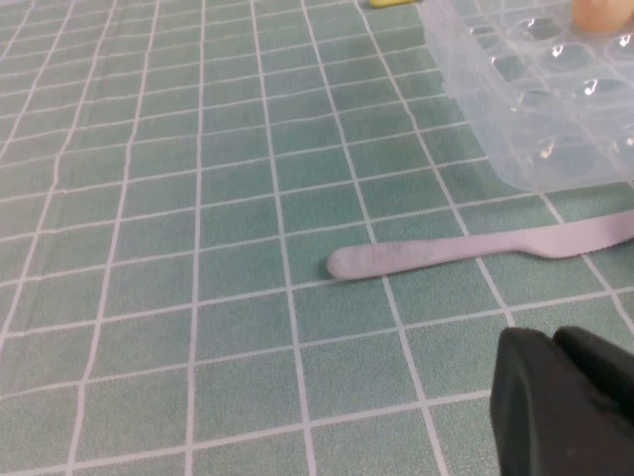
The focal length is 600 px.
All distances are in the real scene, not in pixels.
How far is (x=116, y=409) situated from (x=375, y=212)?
167 mm

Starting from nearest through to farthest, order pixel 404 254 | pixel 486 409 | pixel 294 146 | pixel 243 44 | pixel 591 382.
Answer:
1. pixel 591 382
2. pixel 486 409
3. pixel 404 254
4. pixel 294 146
5. pixel 243 44

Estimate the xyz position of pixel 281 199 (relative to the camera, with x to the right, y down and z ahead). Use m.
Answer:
(-0.022, -0.026, 0.360)

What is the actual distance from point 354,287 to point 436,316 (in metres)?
0.043

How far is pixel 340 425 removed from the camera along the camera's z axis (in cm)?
24.4

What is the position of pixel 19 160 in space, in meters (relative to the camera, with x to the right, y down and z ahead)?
(-0.215, -0.060, 0.437)

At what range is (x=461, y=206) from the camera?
1.087ft

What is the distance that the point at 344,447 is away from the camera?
0.237m

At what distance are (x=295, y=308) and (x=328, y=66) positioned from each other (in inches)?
9.99

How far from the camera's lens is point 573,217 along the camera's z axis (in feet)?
1.026

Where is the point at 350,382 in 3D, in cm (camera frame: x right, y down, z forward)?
(1.3, 5.9, 25.8)

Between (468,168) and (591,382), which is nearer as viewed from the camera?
(591,382)

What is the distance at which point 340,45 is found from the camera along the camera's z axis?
0.505 meters

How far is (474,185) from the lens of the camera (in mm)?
344

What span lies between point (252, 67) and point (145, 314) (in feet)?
0.870

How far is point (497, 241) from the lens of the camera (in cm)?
30.5

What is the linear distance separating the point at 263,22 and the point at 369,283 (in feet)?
1.169

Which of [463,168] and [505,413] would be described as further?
[463,168]

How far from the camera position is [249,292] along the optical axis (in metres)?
0.306

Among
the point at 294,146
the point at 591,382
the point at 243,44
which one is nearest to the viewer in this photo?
the point at 591,382

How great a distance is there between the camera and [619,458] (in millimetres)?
68

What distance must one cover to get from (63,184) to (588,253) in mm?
323
